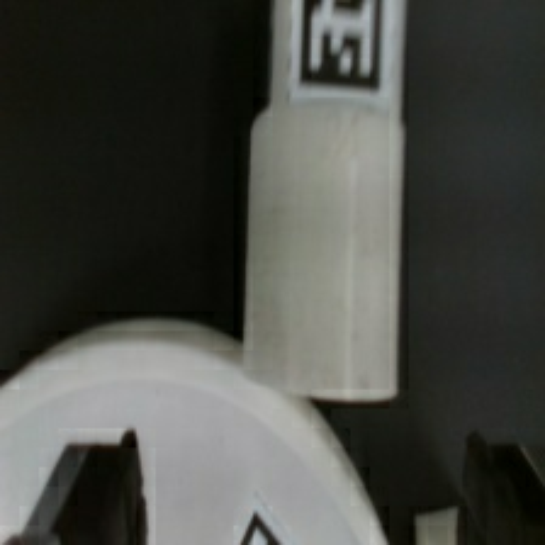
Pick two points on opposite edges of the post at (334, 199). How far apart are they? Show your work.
Physical size ≈ 3.8 cm
Endpoints: (250, 197), (400, 201)
Apparent size = √((400 - 250)² + (201 - 197)²) = 150 px
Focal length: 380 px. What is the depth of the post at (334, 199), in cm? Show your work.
Depth = focal length · physical size / apparent size = 380 · 3.8 / 150 = 9.6 cm
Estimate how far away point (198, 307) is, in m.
0.131
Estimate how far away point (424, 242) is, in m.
0.136
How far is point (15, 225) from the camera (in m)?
0.126
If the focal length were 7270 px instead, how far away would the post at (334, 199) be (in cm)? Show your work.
Depth = focal length · physical size / apparent size = 7270 · 3.8 / 150 = 184.2 cm
